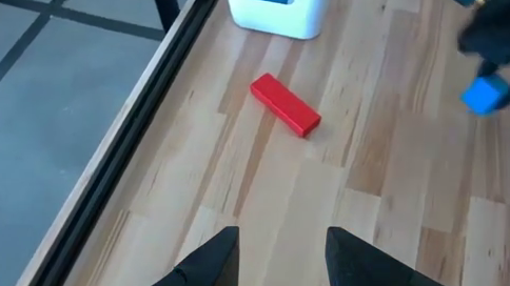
Prompt: Which way do you tap the small blue cube located at 488,88, left or right in this view, to close the gap between it and the red block located at 270,92?
Response: Left.

Prompt: If this photo were rotated 90 degrees counterclockwise, would the small blue cube located at 488,88 end up nearer the top or bottom?
Response: Top.

